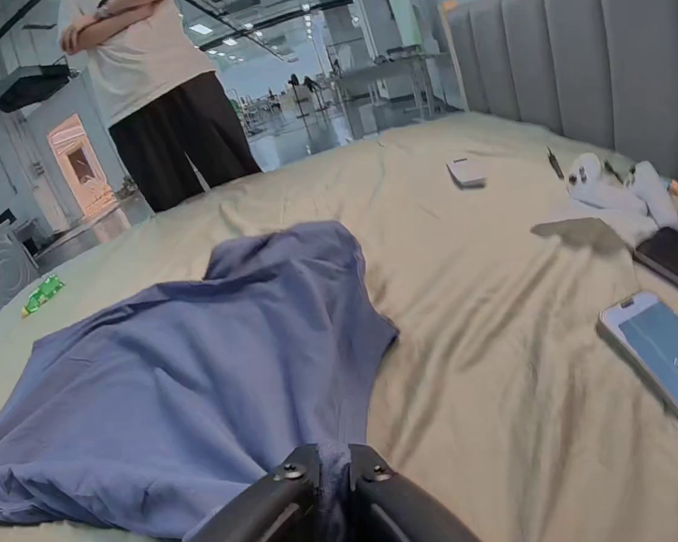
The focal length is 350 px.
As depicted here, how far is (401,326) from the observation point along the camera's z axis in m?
0.301

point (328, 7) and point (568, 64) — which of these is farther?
point (328, 7)

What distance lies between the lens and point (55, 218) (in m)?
5.837

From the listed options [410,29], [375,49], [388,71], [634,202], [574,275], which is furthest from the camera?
[375,49]

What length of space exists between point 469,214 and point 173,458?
43.2 centimetres

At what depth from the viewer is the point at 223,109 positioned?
93.1 cm

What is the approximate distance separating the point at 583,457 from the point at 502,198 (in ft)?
1.238

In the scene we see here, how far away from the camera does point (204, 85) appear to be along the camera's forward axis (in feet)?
2.871

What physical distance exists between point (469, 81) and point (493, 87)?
14.8cm

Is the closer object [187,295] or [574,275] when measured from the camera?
[574,275]

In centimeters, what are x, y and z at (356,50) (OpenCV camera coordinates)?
(32.9, -407.2, 557.6)

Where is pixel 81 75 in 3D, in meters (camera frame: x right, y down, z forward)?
(-5.241, -4.192, 5.116)

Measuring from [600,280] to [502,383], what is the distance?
0.156 metres

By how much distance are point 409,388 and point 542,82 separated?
0.717 metres

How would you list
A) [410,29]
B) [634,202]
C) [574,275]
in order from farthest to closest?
1. [410,29]
2. [634,202]
3. [574,275]

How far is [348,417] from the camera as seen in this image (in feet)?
0.749

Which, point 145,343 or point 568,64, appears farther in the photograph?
point 568,64

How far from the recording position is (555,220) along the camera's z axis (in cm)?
35.0

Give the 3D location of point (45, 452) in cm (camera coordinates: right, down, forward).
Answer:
(-32.9, 19.2, 25.4)

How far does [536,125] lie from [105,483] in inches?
37.23

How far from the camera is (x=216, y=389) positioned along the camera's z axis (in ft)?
0.904

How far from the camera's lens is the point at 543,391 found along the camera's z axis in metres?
0.201

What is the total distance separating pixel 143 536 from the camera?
0.171 m
